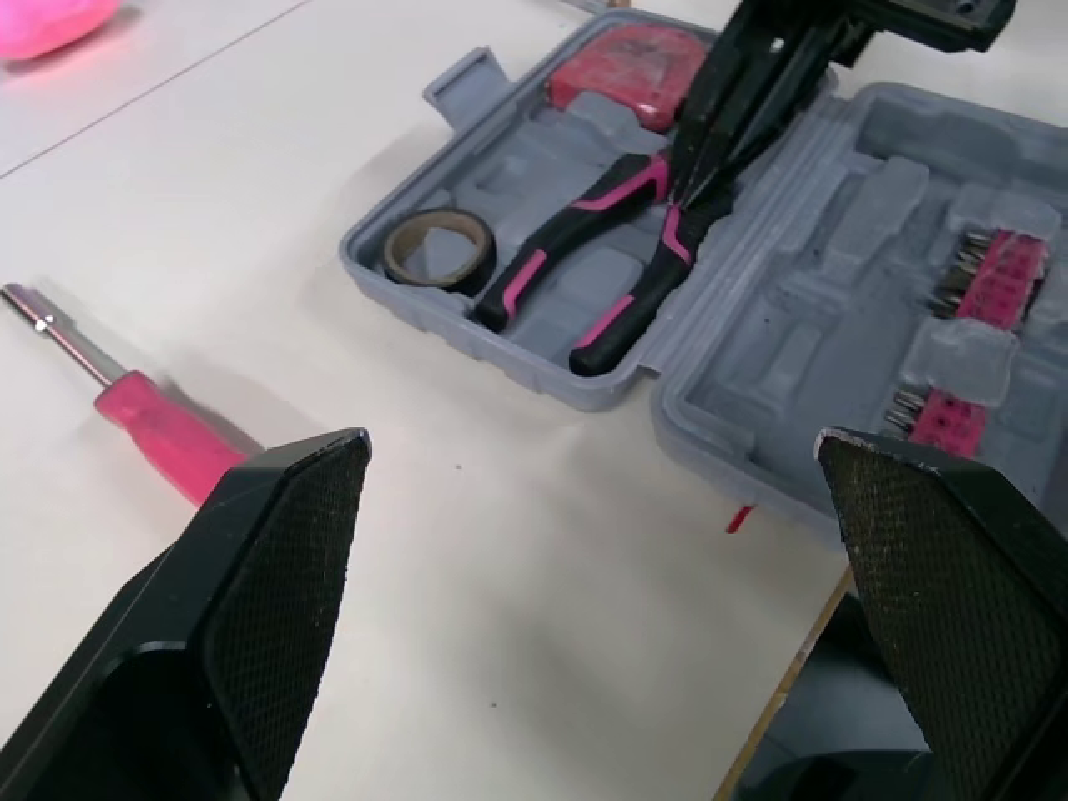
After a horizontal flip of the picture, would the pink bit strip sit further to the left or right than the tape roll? left
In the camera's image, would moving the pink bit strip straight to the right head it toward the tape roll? no
